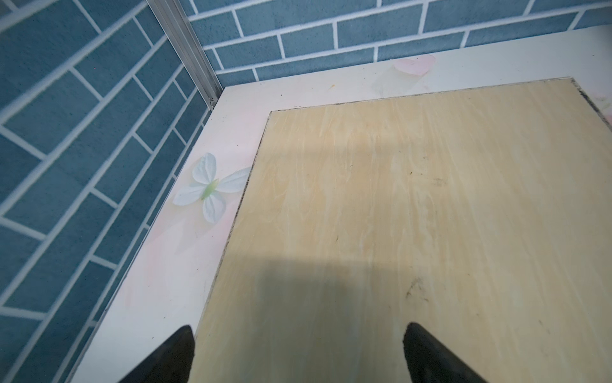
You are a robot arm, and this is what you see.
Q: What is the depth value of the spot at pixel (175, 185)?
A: Looks like 29 centimetres.
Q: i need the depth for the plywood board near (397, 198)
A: 18 centimetres from the camera.
